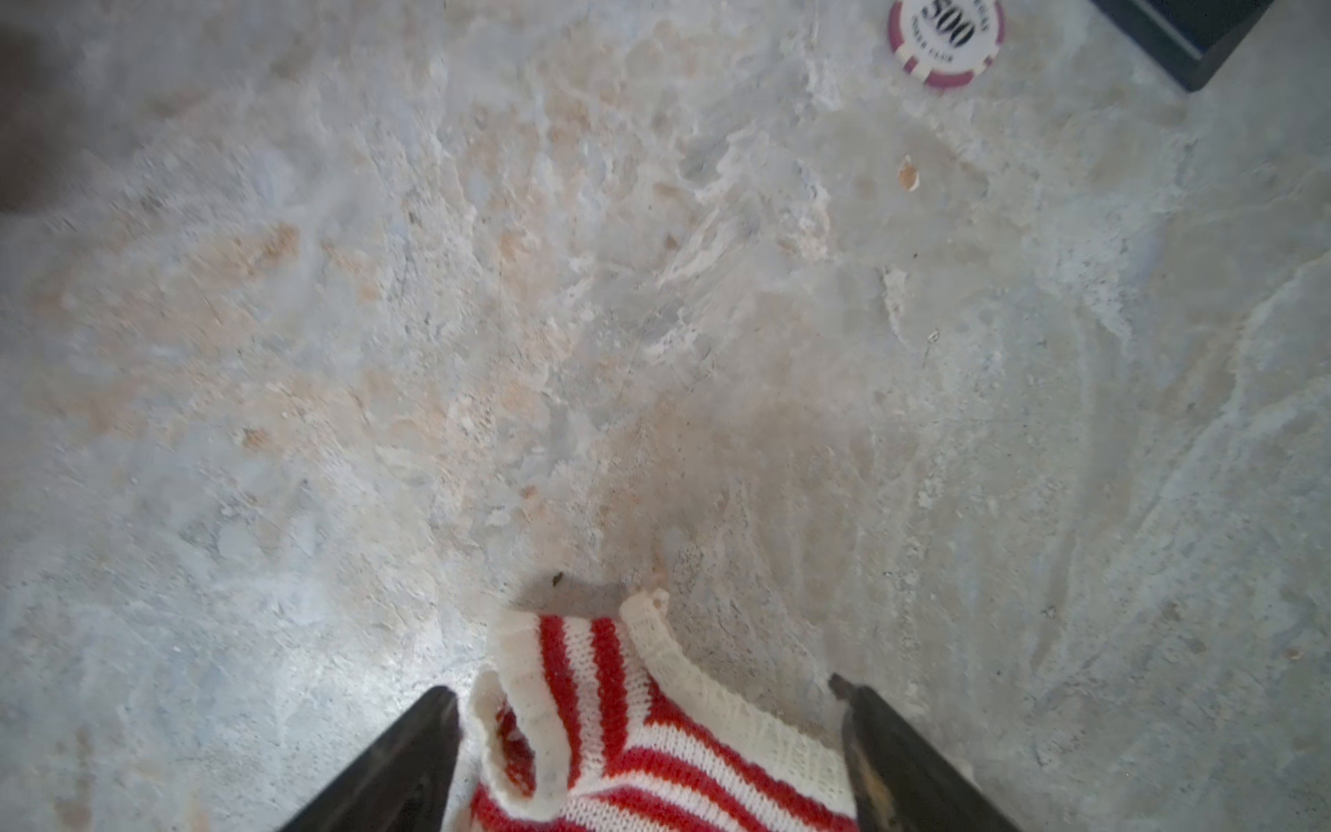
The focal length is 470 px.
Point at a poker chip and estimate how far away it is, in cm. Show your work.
Pixel: (945, 36)
Edges: (889, 44), (1000, 44)
Span in the image = 1000 - 889 = 111 px
Real span ≈ 3.9 cm
Distance = focal length · real span / span in the image = 470 · 3.9 / 111 = 16.5 cm
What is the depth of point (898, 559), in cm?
15.9
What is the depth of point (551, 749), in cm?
12.2
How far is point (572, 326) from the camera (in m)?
0.160
